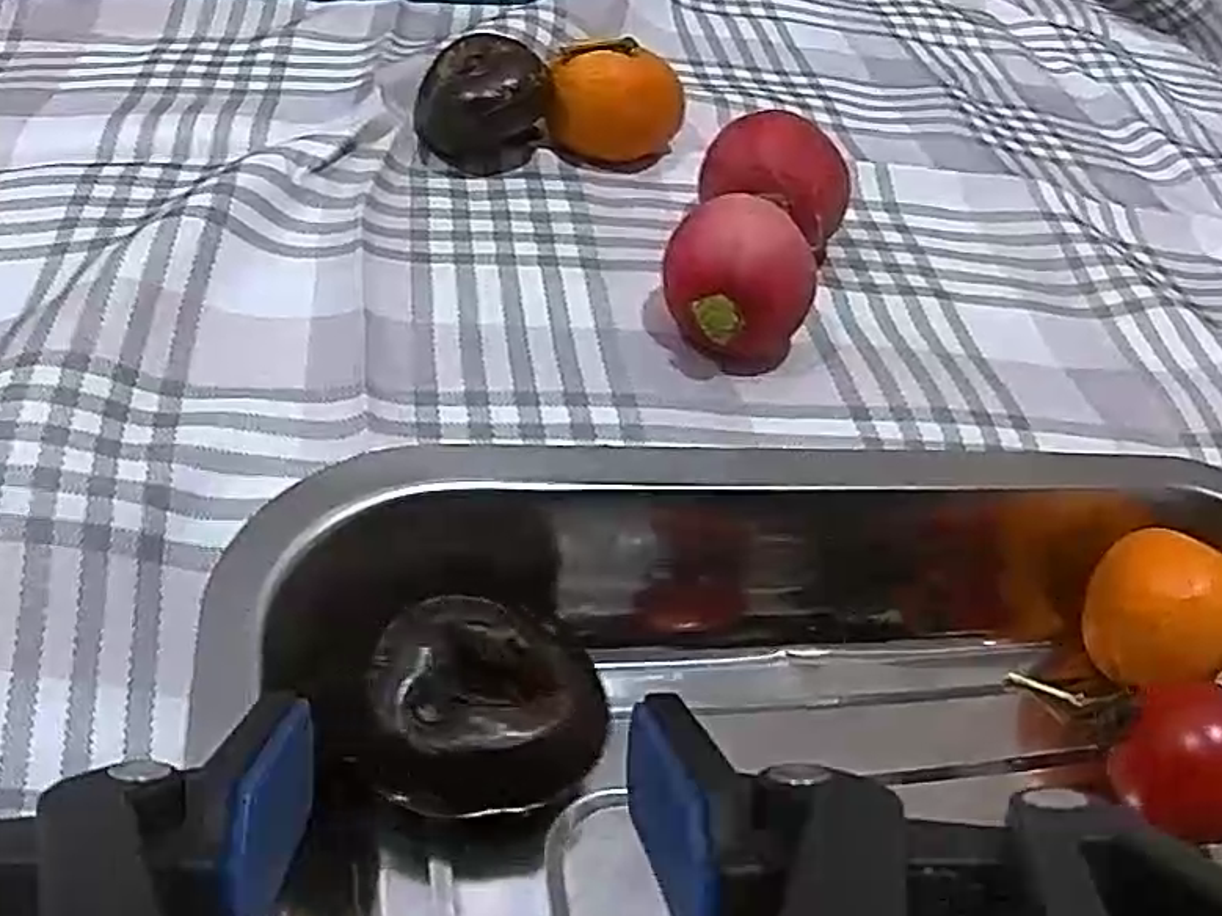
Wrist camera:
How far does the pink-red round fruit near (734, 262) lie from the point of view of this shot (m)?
Approx. 0.255 meters
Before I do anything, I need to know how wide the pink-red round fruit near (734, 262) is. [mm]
Approx. 36 millimeters
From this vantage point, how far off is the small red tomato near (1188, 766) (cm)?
Approx. 18.9 centimeters
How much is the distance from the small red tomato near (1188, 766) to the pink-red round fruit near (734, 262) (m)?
Approx. 0.145 meters
